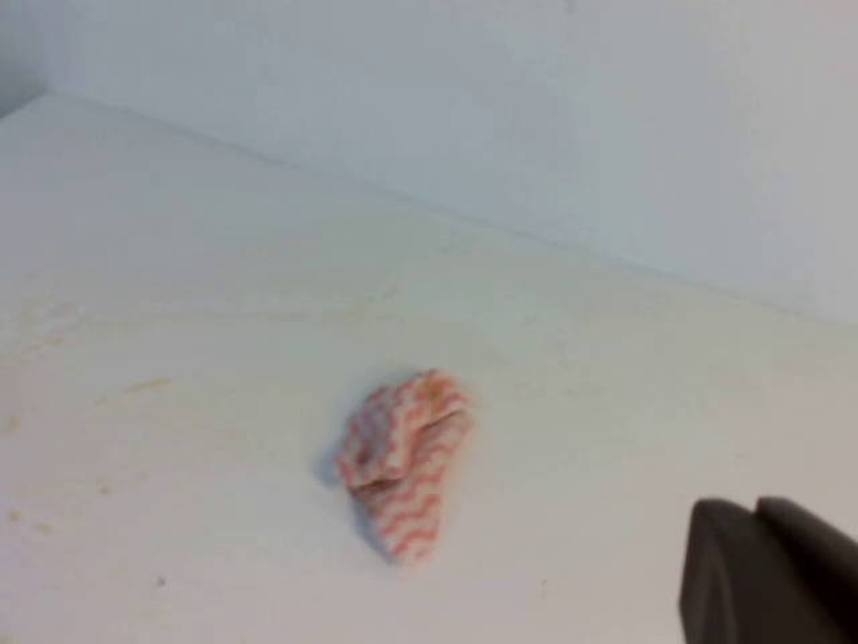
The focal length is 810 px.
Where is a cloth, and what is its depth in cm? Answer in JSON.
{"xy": [409, 428], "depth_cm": 48.6}
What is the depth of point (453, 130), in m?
0.640
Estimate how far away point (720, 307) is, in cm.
61.7
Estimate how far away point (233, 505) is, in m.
0.461
